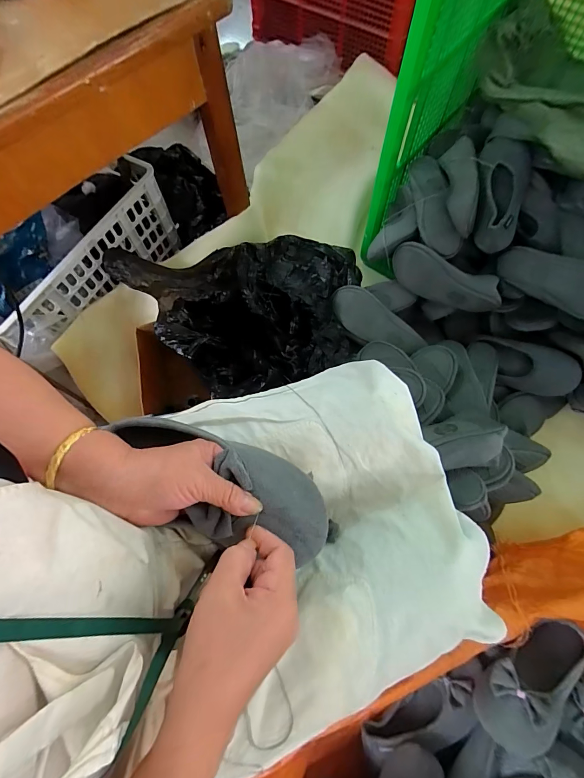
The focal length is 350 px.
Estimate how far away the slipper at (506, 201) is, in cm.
71.6
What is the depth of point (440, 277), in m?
0.721
